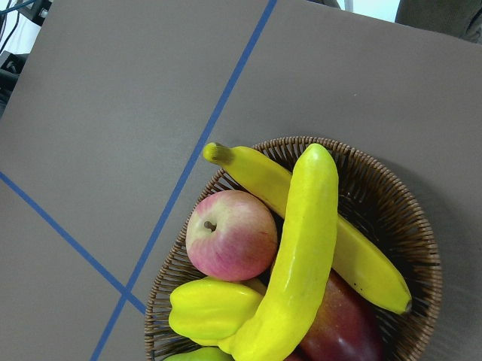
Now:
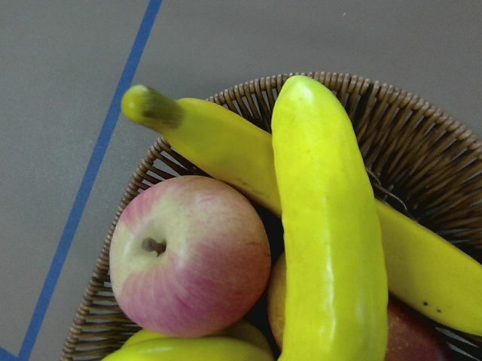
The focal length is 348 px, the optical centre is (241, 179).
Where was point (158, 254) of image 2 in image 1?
[212, 231]
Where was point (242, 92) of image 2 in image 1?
[274, 144]
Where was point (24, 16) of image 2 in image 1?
[156, 75]
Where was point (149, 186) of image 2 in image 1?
[214, 192]
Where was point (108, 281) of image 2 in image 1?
[184, 245]
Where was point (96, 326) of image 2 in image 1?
[174, 272]
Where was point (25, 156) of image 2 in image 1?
[145, 163]
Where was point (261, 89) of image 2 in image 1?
[286, 143]
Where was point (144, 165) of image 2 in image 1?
[213, 180]
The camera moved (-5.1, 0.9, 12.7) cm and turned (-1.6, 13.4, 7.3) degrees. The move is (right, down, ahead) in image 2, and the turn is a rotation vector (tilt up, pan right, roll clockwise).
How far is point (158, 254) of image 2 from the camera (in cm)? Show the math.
Match in image 1: (212, 231)
Lens distortion: small
With the camera's turn undone = (212, 231) rotated by (1.6, -13.4, -7.3) degrees = (134, 232)
Shift in x = 134 − 158 = -24 px
Pixels from centre = 134 − 241 = -107 px
Depth = (focal length × move right − pixels from centre × move ahead) ÷ shift = (348 × (-5.1) − (-107) × 12.7) ÷ (-24) = (-1774.8 − (-1358.9)) ÷ (-24) = -415.9 ÷ (-24) = 17.3 cm
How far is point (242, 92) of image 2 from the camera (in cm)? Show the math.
Match in image 1: (274, 144)
Lens distortion: small
With the camera's turn undone = (274, 144) rotated by (1.6, -13.4, -7.3) degrees = (187, 135)
Shift in x = 187 − 242 = -55 px
Pixels from centre = 187 − 241 = -54 px
Depth = (focal length × move right − pixels from centre × move ahead) ÷ shift = (348 × (-5.1) − (-54) × 12.7) ÷ (-55) = (-1774.8 − (-685.8)) ÷ (-55) = -1089 ÷ (-55) = 19.8 cm
